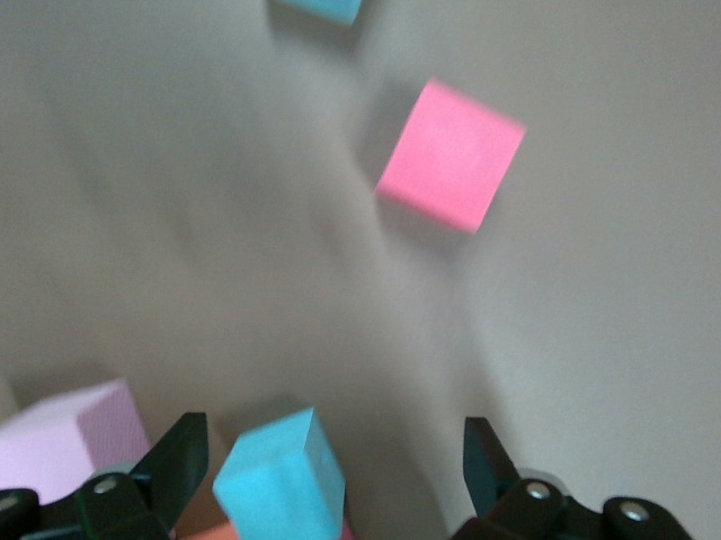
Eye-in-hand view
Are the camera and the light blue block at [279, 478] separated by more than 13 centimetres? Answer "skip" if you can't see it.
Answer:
yes
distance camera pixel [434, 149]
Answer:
23.2 centimetres or so.
